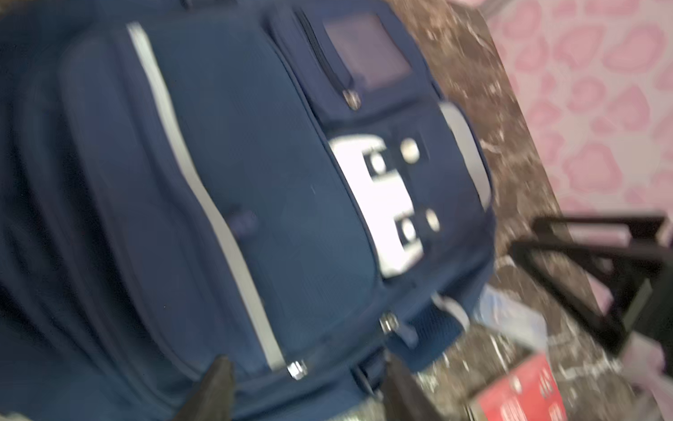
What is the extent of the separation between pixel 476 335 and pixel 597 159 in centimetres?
43.7

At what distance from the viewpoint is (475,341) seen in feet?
1.242

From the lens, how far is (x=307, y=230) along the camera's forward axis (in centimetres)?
21.9

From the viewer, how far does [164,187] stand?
0.175 m

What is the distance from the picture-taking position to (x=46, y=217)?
14.6cm

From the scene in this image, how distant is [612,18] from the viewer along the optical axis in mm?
559

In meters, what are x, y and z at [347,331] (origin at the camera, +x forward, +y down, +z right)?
(0.220, 0.080, 0.006)

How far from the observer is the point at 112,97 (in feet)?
0.560

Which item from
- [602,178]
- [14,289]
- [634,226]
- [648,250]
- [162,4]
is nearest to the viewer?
[14,289]

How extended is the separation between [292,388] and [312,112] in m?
0.195

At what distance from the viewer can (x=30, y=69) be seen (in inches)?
6.41

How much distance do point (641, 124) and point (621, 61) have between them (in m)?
0.106

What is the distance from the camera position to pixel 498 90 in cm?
60.0

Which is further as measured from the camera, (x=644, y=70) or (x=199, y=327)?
(x=644, y=70)

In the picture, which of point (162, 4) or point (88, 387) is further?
point (162, 4)

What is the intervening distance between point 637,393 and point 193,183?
72.8cm

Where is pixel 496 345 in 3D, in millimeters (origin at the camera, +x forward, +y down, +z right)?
(397, 152, 192)

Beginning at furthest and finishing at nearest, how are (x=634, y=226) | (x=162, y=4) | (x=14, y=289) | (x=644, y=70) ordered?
(x=644, y=70) > (x=634, y=226) > (x=162, y=4) > (x=14, y=289)

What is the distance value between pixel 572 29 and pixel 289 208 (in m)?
0.686

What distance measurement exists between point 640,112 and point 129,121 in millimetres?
739

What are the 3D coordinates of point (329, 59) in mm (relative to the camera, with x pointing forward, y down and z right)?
(273, -130, -8)

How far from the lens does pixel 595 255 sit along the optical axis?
0.205 metres

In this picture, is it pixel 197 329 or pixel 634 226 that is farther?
pixel 634 226
